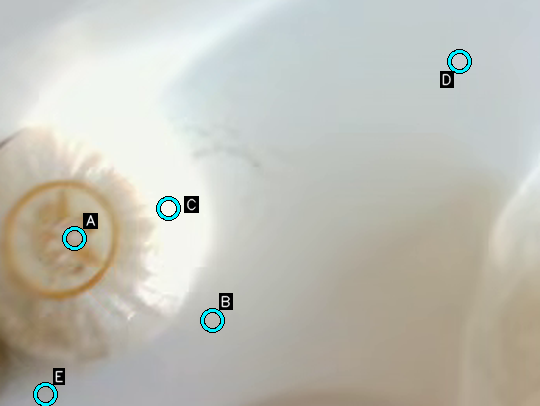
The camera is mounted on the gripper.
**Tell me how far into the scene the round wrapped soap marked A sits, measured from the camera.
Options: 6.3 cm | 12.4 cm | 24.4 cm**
24.4 cm

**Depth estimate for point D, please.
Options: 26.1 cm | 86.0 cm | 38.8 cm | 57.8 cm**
26.1 cm

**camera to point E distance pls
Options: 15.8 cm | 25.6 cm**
25.6 cm

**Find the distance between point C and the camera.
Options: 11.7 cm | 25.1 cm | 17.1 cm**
25.1 cm

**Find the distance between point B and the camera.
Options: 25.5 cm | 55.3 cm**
25.5 cm

